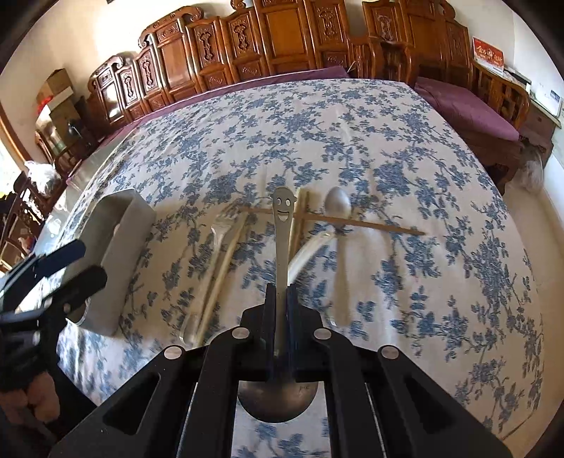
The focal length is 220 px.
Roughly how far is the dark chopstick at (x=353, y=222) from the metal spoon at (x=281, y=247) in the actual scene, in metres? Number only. 0.125
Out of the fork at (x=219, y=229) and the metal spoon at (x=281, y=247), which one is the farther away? fork
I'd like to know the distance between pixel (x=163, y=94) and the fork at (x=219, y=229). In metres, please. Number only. 1.486
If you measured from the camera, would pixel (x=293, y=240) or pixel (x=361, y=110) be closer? pixel (x=293, y=240)
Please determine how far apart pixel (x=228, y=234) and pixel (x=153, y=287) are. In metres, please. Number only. 0.116
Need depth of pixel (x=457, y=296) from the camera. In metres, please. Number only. 0.154
